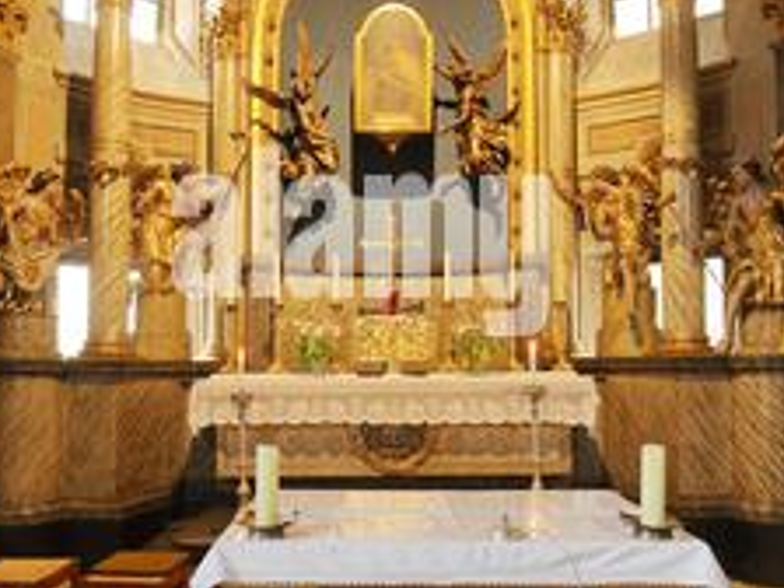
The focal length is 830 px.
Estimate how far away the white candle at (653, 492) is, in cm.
276.2
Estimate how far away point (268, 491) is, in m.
2.789
